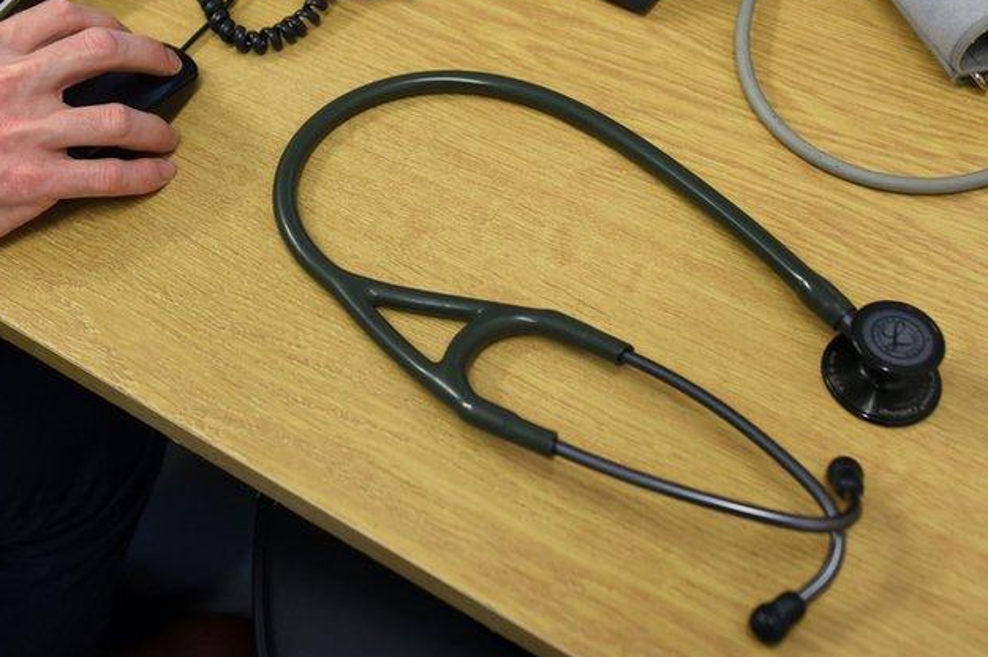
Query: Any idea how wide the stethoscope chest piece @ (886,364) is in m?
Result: About 0.04 m, judging by the image.
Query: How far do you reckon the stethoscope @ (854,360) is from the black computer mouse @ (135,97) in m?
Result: Best guess: 0.29 m.
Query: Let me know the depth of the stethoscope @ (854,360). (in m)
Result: I'd say 0.52 m.
